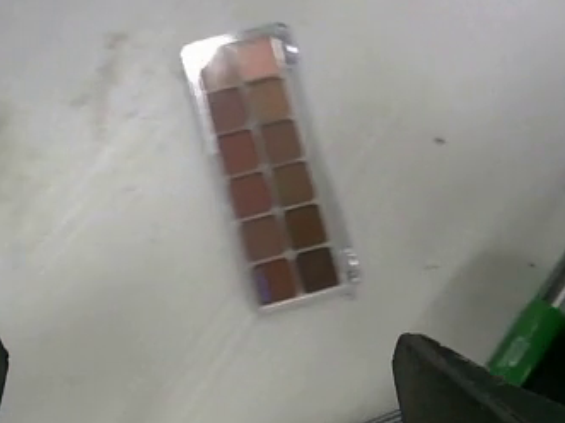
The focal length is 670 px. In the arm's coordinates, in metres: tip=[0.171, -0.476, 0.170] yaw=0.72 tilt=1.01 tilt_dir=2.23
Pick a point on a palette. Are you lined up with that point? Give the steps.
Palette: pixel (243, 74)
Spot straight below the gripper: (190, 353)
Offset right in the image ≈ 0.024 m
Offset up in the image ≈ 0.132 m
Image right, in the arm's axes = (cos(yaw), sin(yaw)) = (cos(0.72), sin(0.72)) = (0.752, 0.659)
Image up, in the arm's axes = (-sin(yaw), cos(yaw)) = (-0.659, 0.752)
Move = offset right × image right + offset up × image up = 0.024 × (0.752, 0.659) + 0.132 × (-0.659, 0.752) = (-0.069, 0.115) m
Goal = tip + move = (0.171, -0.476) + (-0.069, 0.115) = (0.102, -0.361) m
Length of the move = √((-0.069)² + 0.115²) = 0.134 m
Lined up (within 0.02 m)? 0.134 ≥ 0.02, so no
